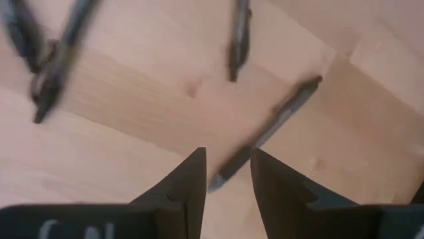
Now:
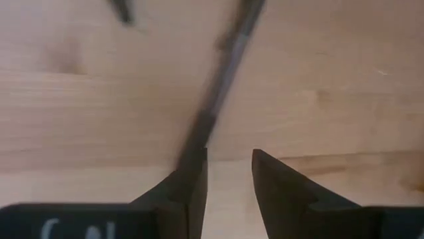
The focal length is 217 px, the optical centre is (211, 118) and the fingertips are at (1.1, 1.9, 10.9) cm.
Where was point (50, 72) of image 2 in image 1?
[180, 91]
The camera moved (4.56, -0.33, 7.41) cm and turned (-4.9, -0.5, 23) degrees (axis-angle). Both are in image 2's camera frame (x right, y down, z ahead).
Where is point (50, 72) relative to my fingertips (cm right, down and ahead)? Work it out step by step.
In image 1: (180, 91)
Lens distortion: small
Corrected for the turn = (180, 91) rotated by (4.9, 0.5, -23) degrees = (170, 87)
Shift in x = 170 - 50 = 120 px
Pixels from centre = 170 - 211 = -41 px
Depth = (focal length * move right - pixels from centre * move ahead) / shift = (217 * 4.56 - (-41) * 7.41) / 120 = (989.52 - (-303.81)) / 120 = 1293.33 / 120 = 10.8 cm
Right of the camera = (x - centre x) * depth / focal length = (50 - 211) * 10.8 / 217 = -8.0 cm
Down from the camera = (y - centre y) * depth / focal length = (72 - 118) * 10.8 / 217 = -2.3 cm
Offset = (right, down, depth) - fingertips = (-8.0, -2.3, 10.8) - (1.1, 1.9, 10.9) = (-9.1, -4.2, -0.1) cm
Between the fingers? no
